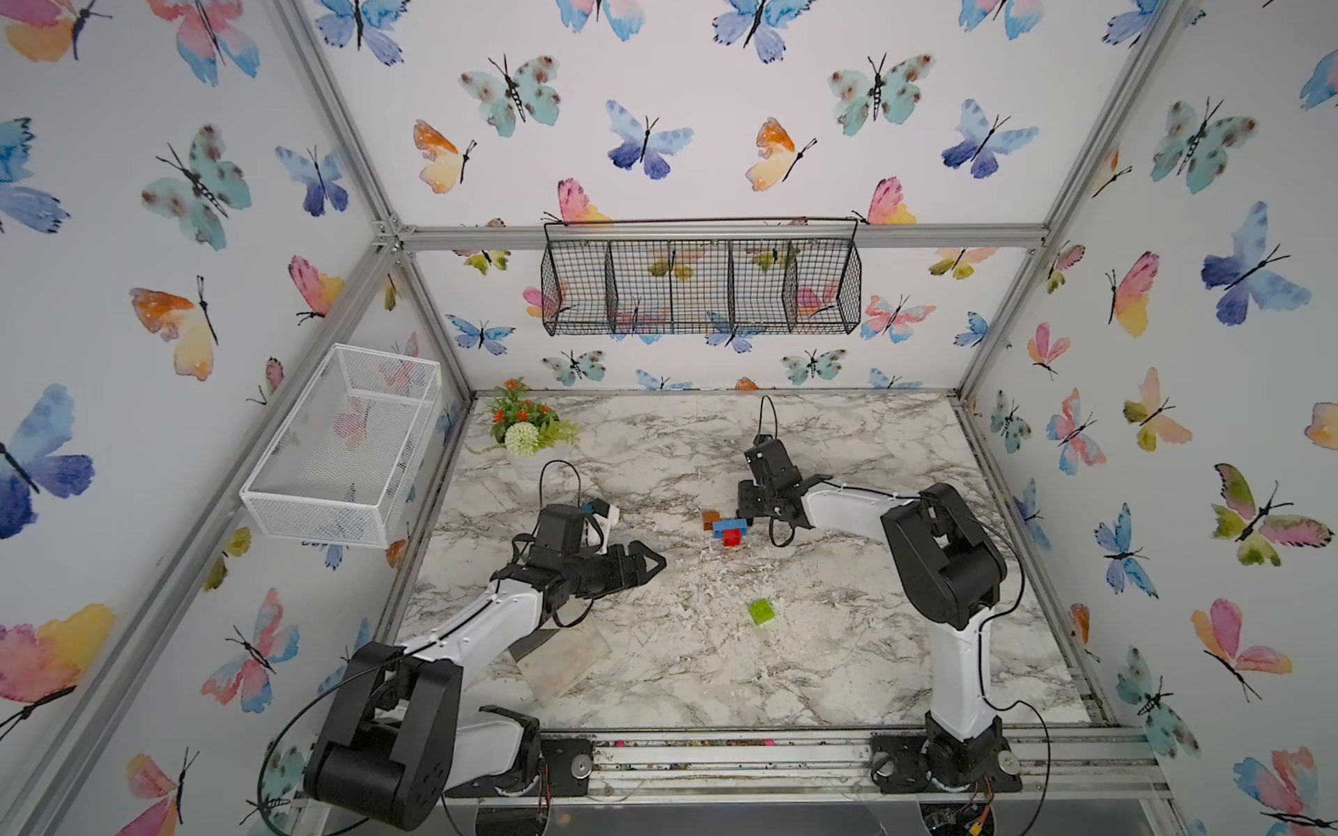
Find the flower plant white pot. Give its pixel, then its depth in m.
(532, 434), 0.940 m
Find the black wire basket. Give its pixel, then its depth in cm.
(626, 275), 99.9 cm
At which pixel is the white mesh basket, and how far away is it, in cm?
(352, 438), 88.8 cm
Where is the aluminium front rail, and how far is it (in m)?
(1093, 764), 0.766 m
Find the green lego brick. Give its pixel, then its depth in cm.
(762, 612), 89.1 cm
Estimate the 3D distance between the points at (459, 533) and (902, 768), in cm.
83.6
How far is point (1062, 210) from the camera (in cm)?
90.7
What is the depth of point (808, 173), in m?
0.889
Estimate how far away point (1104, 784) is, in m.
0.747
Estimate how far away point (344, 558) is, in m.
0.856
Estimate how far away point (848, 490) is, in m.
0.693
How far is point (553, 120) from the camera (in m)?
0.831
